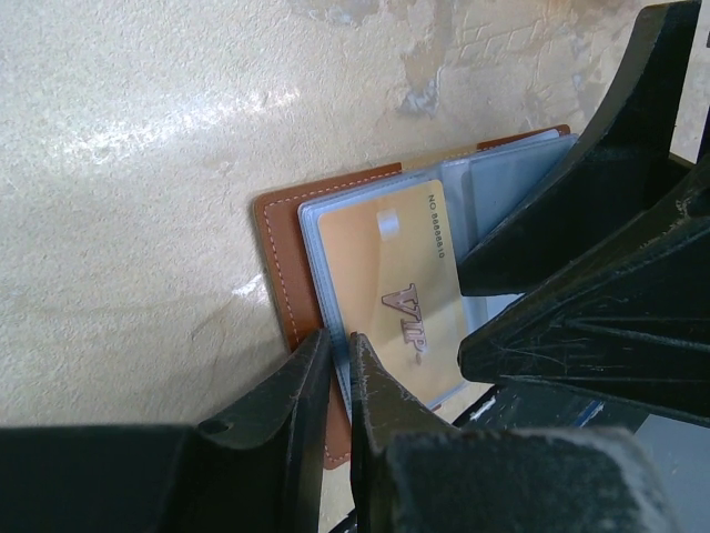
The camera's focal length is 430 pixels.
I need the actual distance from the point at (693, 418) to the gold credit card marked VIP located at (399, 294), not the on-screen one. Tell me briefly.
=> The distance is about 0.09 meters.
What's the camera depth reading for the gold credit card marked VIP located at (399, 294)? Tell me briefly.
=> 0.16 meters, roughly.
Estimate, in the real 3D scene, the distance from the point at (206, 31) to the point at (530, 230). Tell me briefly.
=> Best guess: 0.13 meters.
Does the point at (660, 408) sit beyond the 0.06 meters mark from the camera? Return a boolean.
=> True
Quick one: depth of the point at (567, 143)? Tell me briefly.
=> Roughly 0.20 meters.
